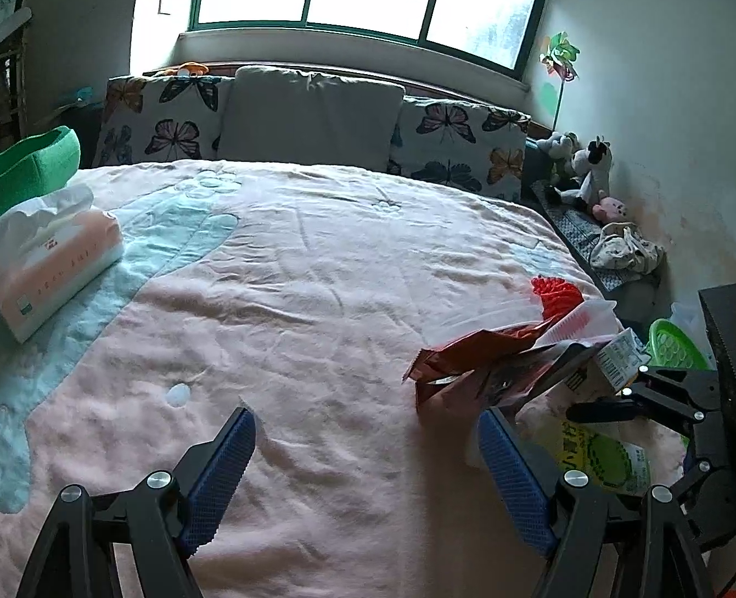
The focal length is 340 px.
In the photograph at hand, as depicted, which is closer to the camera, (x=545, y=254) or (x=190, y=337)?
(x=190, y=337)

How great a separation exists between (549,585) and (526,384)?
14.9 centimetres

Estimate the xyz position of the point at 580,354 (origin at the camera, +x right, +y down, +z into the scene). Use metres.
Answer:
(0.142, 0.034, 0.191)

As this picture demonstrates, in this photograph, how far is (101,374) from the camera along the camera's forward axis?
0.191 metres

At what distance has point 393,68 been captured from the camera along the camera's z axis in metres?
1.547

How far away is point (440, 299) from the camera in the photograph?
0.325 m

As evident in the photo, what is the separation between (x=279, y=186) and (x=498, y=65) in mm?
2016

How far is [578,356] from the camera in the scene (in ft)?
0.624

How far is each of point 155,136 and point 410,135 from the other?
868mm

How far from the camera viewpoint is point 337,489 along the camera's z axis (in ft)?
0.569

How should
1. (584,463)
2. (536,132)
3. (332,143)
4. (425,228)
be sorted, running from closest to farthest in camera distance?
1. (584,463)
2. (425,228)
3. (332,143)
4. (536,132)

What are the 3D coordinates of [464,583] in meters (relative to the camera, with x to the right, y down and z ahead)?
(0.057, 0.162, 0.136)

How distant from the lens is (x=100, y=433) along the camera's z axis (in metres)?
0.157

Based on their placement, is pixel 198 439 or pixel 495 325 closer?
pixel 198 439

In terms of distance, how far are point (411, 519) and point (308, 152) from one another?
3.497 feet

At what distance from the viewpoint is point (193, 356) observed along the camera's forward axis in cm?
22.4

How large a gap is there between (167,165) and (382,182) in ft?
1.196

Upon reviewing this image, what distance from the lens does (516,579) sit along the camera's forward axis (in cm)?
13.8

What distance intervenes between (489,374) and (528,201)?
137.4 centimetres

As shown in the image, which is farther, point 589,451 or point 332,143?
point 332,143

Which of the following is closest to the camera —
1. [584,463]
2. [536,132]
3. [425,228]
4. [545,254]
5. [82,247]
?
[584,463]

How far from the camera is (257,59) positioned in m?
1.416

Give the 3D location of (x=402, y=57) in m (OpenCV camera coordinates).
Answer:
(0.193, -1.333, 1.512)
